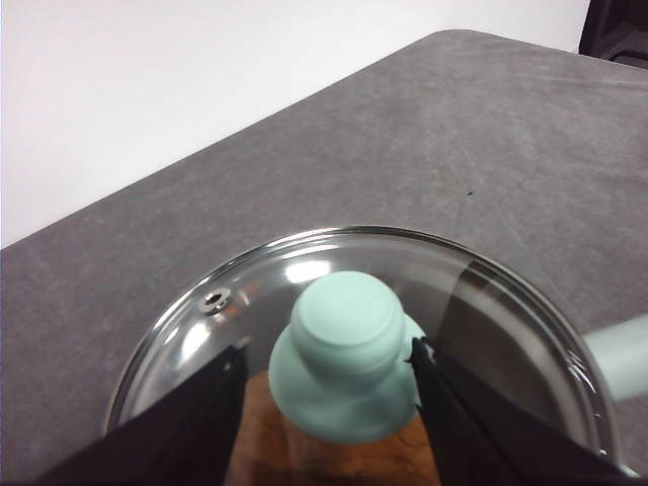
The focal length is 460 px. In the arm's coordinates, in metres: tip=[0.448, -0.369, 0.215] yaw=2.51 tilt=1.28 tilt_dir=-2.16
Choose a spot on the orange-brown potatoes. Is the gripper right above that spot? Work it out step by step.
Orange-brown potatoes: pixel (258, 426)
Going straight down, the gripper lands at: (335, 354)
Error right in the picture ≈ -0.029 m
Error up in the picture ≈ 0.005 m (measured parallel to the ground, though from here the point appears below the landing spot)
Picture right, in the arm's axes = (cos(yaw), sin(yaw)) = (cos(2.51), sin(2.51)) = (-0.807, 0.590)
Picture up, in the arm's axes = (-sin(yaw), cos(yaw)) = (-0.590, -0.807)
Move = error right × picture right + error up × picture up = -0.029 × (-0.807, 0.590) + 0.005 × (-0.590, -0.807) = (0.020, -0.021) m
Goal = tip + move = (0.448, -0.369) + (0.020, -0.021) = (0.468, -0.390) m
Distance to move = √(0.020² + (-0.021)²) = 0.029 m
Lined up (within 0.02 m)? 0.029 ≥ 0.02, so no
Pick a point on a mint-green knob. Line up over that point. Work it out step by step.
Mint-green knob: pixel (344, 345)
Going straight down, the gripper lands at: (335, 354)
Error right in the picture ≈ 0.004 m
Error up in the picture ≈ -0.003 m
Picture right, in the arm's axes = (cos(yaw), sin(yaw)) = (cos(2.51), sin(2.51)) = (-0.807, 0.590)
Picture up, in the arm's axes = (-sin(yaw), cos(yaw)) = (-0.590, -0.807)
Move = error right × picture right + error up × picture up = 0.004 × (-0.807, 0.590) + (-0.003) × (-0.590, -0.807) = (-0.001, 0.005) m
Goal = tip + move = (0.448, -0.369) + (-0.001, 0.005) = (0.447, -0.364) m
Distance to move = √((-0.001)² + 0.005²) = 0.005 m
Lined up before the move (within 0.02 m)? 0.005 < 0.02, so yes
